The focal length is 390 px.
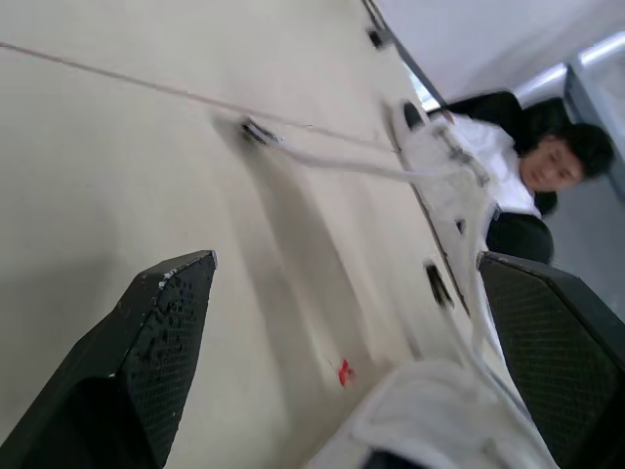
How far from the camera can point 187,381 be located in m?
0.082

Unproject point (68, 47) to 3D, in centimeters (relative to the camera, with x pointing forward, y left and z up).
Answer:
(12.1, 7.8, 6.0)

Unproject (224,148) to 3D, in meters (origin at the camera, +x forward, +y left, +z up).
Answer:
(0.165, 0.038, 0.037)

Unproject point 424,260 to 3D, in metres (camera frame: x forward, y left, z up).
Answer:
(0.329, -0.096, -0.022)

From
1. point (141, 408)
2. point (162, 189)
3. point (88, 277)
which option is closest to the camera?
point (141, 408)

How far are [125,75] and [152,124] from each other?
0.064 feet

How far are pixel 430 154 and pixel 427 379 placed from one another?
26.4 cm

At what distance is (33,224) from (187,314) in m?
0.047

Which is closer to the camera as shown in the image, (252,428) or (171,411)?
(171,411)

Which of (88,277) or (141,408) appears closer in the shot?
(141,408)

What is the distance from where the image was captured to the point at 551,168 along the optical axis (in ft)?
3.624

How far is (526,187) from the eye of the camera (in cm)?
118.3

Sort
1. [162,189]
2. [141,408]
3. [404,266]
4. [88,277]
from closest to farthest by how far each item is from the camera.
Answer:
[141,408], [88,277], [162,189], [404,266]

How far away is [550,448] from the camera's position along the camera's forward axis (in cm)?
7.2

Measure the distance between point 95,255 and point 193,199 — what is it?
0.144 feet

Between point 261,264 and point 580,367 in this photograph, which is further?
point 261,264

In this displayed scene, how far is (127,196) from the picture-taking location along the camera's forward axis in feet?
0.384

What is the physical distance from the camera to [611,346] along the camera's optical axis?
59mm

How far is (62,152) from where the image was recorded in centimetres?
10.6

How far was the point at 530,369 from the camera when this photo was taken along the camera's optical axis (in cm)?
7.9

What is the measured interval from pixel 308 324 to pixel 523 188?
48.18 inches

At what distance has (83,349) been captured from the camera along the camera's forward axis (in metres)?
0.061

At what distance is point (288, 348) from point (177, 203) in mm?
69
